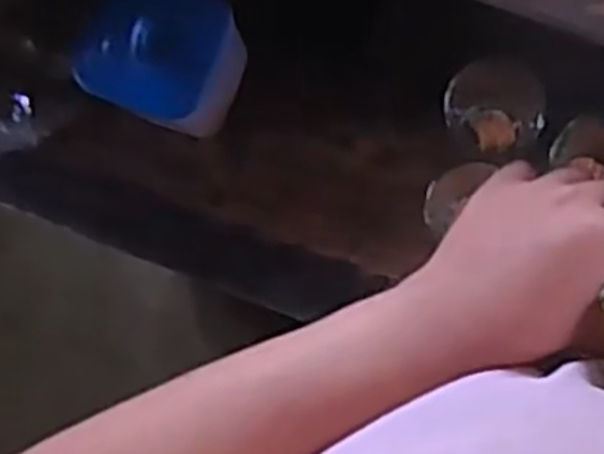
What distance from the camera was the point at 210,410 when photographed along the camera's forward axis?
1.504 ft

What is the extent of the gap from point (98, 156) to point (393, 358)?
12.26 inches

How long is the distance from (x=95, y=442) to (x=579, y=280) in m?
0.25

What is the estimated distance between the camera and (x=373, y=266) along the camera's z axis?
0.65 meters

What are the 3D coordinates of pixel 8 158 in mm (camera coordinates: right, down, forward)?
(-204, -47, 695)

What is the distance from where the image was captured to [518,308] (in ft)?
1.55

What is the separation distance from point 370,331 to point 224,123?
239 millimetres

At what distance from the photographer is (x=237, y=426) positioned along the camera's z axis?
0.46 meters

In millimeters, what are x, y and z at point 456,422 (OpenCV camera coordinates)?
(66, 84, 405)

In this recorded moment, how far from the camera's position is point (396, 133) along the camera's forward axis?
2.178 feet

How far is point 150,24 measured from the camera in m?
0.60

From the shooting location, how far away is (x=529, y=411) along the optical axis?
40.6 centimetres

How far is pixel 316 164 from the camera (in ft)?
2.18

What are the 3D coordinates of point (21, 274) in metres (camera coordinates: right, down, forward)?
(-0.469, 0.082, 1.658)

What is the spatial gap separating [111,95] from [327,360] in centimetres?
24.9

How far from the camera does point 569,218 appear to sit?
489mm
